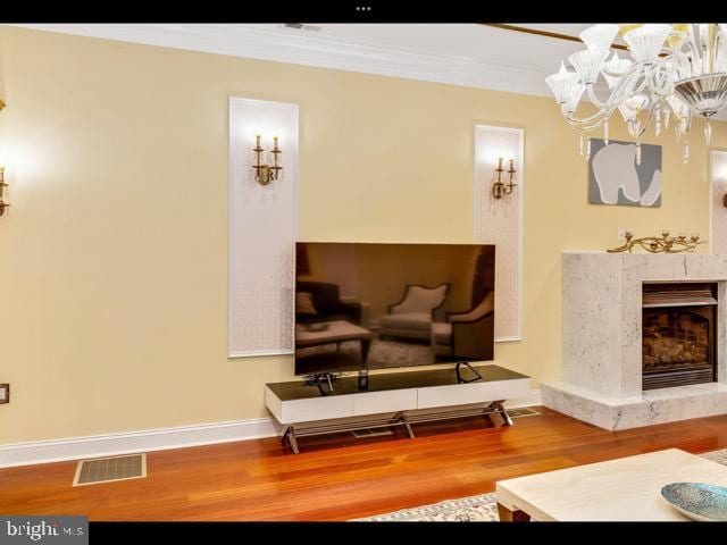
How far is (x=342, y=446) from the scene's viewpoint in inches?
136

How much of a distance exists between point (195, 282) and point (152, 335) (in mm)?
422

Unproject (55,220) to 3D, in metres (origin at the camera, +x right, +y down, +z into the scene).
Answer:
(-1.81, -0.30, 3.14)

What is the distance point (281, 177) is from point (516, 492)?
97.2 inches

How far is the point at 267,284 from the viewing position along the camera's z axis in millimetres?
3604

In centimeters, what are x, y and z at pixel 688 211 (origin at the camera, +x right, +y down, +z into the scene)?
(309, -58, 510)

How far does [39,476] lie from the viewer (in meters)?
2.93

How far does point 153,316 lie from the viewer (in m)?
3.36

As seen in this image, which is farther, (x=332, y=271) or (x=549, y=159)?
(x=549, y=159)

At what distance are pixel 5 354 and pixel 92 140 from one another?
4.39 ft

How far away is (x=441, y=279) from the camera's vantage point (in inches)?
151

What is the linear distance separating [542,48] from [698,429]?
2.97 meters

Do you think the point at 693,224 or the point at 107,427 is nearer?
the point at 107,427

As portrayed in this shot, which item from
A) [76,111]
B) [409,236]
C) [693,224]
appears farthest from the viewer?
[693,224]

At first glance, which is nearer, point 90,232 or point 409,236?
point 90,232

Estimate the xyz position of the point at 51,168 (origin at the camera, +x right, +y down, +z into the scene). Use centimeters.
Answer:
(-182, -61, 312)

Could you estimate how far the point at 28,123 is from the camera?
3.07 metres

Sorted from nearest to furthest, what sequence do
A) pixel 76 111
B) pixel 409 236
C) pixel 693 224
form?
1. pixel 76 111
2. pixel 409 236
3. pixel 693 224

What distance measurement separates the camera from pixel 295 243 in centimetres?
348

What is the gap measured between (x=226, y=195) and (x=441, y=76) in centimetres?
185

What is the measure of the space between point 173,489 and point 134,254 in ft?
4.62

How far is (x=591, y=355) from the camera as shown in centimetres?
424

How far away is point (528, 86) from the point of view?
4328mm
